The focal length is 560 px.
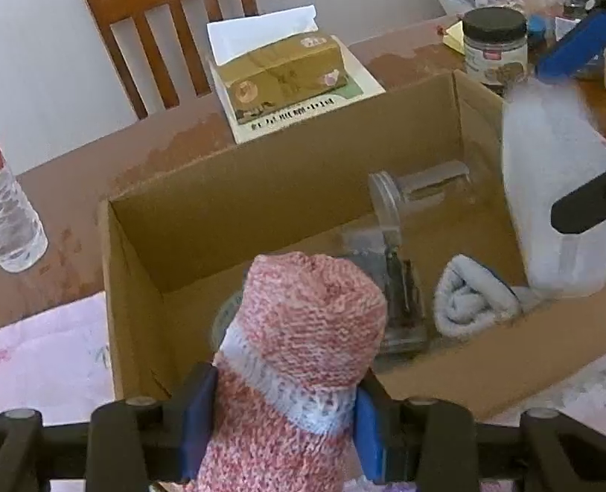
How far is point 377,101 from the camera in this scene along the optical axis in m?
0.404

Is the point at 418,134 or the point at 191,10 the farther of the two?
the point at 191,10

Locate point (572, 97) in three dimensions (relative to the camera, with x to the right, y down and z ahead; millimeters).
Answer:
(122, -66, 222)

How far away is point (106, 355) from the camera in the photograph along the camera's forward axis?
0.415 meters

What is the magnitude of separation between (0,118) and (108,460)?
1.416 m

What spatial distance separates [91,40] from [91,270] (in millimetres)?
925

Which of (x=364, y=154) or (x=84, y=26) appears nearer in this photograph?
(x=364, y=154)

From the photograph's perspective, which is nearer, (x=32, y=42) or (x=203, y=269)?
(x=203, y=269)

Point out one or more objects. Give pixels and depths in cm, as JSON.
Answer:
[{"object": "pink knitted roll", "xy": [298, 392], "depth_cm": 12.9}, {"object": "grey sock roll", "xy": [476, 297], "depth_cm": 32.2}, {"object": "cardboard box", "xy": [290, 199], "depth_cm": 43.3}]

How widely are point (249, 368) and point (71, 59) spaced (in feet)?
4.284

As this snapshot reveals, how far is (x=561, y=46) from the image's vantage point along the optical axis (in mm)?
234

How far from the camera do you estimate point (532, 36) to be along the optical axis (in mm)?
613

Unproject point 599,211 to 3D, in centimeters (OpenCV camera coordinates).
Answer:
(11.0, -1.3, 18.4)

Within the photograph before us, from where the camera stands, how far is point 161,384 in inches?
12.97

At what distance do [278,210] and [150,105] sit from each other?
100.0 cm

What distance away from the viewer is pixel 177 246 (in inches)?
16.72

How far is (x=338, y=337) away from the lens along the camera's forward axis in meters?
0.129

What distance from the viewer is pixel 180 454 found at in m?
0.102
